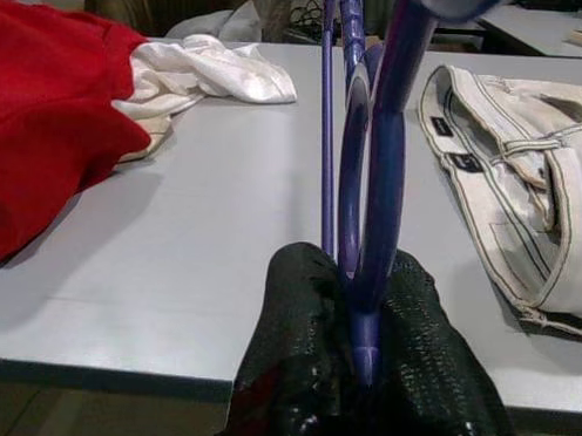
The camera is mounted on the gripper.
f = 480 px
**Question:** Which one's nearer, the point at (399, 150) or the point at (13, 210)?
**Answer:** the point at (399, 150)

**Question:** Which one's nearer, the point at (88, 199) or the point at (291, 113)?
**Answer:** the point at (88, 199)

**Question:** Which one's nearer, the point at (13, 88) or the point at (157, 111)?
**Answer:** the point at (13, 88)

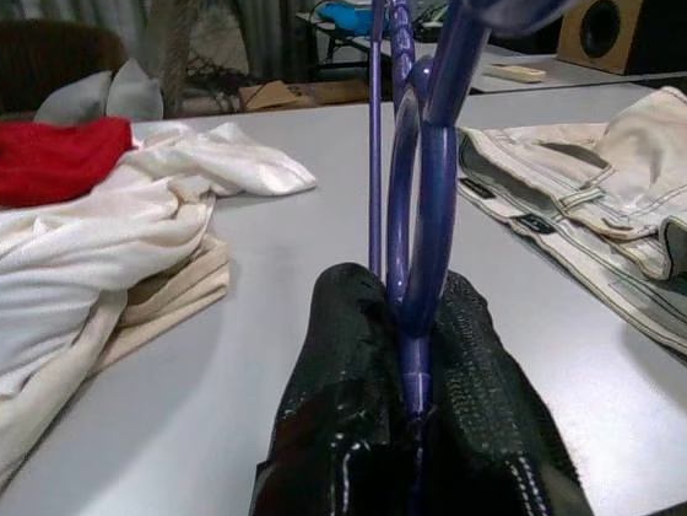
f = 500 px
**Question:** Which one's nearer, the point at (12, 187) or the point at (209, 184)?
**Answer:** the point at (12, 187)

**Question:** Which one's nearer, the point at (542, 184) or the point at (185, 340)?
**Answer:** the point at (185, 340)

**Question:** Which one's nearer, the point at (152, 300) or the point at (299, 272)?
**Answer:** the point at (152, 300)

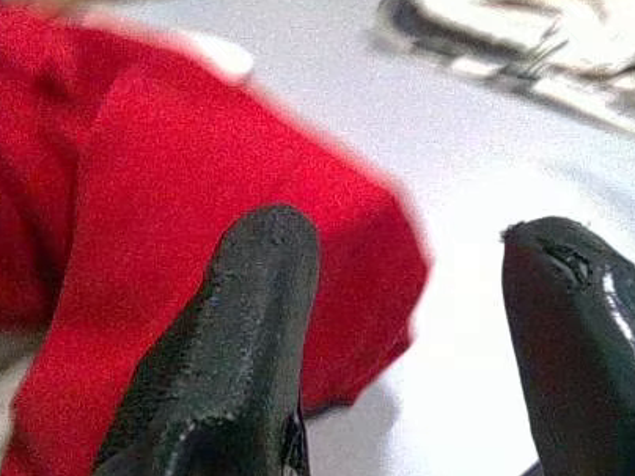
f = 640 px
**Question:** Which one's nearer, the point at (407, 450) or the point at (288, 208)?
**Answer:** the point at (288, 208)

**Question:** Which one's nearer, the point at (264, 212) or the point at (16, 245)?
**Answer:** the point at (264, 212)

**Question:** Which one's nearer, the point at (510, 88) or the point at (260, 340)?
**Answer:** the point at (260, 340)

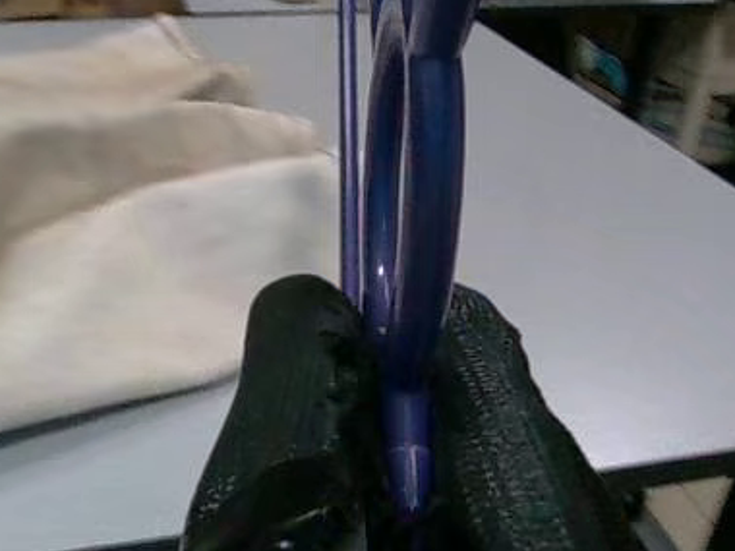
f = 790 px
**Question:** Which one's nearer, the point at (469, 468) or the point at (76, 368)?
**Answer:** the point at (469, 468)

**Question:** Which one's nearer, the point at (322, 376) or the point at (8, 134)?
**Answer:** the point at (322, 376)

**Question:** Which one's nearer, the point at (82, 66) or the point at (159, 283)?
**Answer:** the point at (159, 283)

